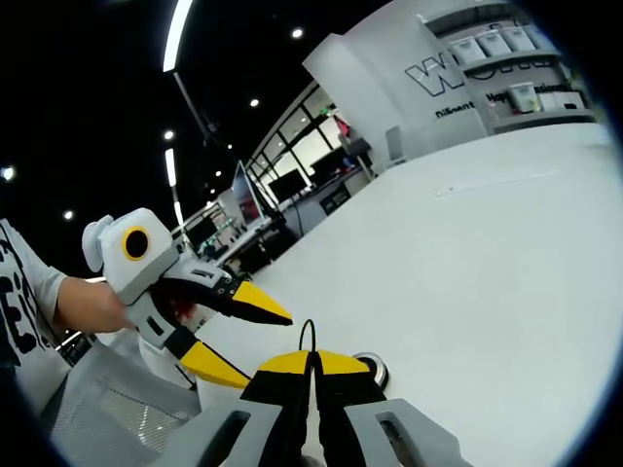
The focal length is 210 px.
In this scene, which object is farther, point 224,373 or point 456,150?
point 456,150

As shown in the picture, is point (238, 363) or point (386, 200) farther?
point (386, 200)

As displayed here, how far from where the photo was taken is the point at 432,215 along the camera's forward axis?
0.32 m

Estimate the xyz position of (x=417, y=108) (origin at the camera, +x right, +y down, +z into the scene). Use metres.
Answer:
(1.125, -1.520, 1.623)

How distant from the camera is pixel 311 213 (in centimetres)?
212.0

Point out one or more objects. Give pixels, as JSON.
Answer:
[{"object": "thin black rubber ring", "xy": [309, 334]}]

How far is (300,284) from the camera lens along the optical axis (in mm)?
389

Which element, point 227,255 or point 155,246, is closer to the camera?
point 155,246

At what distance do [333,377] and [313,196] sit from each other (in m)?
2.07

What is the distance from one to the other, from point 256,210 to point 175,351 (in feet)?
2.20

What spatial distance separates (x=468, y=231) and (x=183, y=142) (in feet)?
11.47

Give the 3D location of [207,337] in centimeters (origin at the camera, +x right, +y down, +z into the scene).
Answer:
(-24.8, 20.8, 40.8)

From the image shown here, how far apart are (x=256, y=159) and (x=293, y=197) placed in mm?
2599

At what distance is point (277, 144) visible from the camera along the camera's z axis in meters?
4.00

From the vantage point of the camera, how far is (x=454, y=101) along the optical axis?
1.35 metres

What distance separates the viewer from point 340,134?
2.27m

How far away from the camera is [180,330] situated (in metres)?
0.12

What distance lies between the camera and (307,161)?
3.83 meters
